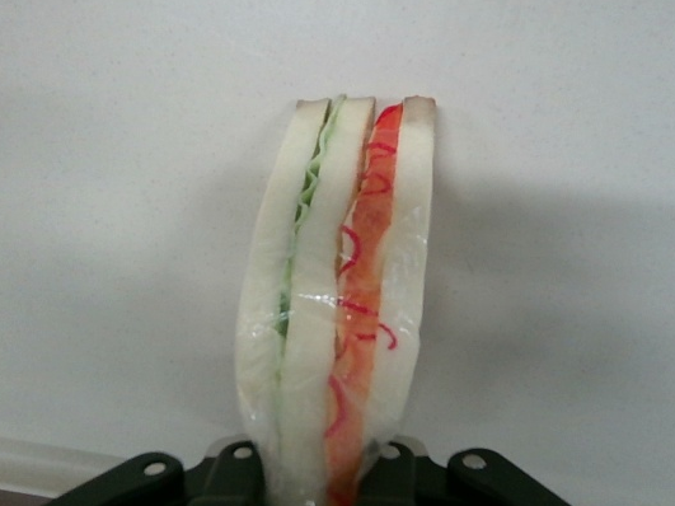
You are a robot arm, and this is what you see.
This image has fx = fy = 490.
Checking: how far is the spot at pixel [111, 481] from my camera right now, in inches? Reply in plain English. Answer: The camera depth at the spot at pixel [111, 481] is 4.2 inches.
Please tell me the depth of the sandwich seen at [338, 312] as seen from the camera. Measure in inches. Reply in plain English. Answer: The camera sees the sandwich seen at [338, 312] at a depth of 4.6 inches.
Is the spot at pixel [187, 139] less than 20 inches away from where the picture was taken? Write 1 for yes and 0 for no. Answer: 1
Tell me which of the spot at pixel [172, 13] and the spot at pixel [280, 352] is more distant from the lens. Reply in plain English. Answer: Out of the spot at pixel [172, 13] and the spot at pixel [280, 352], the one further from the camera is the spot at pixel [172, 13].
